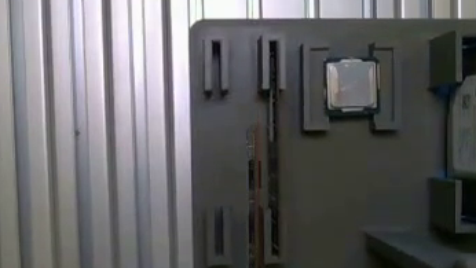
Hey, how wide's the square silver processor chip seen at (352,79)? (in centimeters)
3.3
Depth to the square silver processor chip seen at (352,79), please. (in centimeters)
34.7
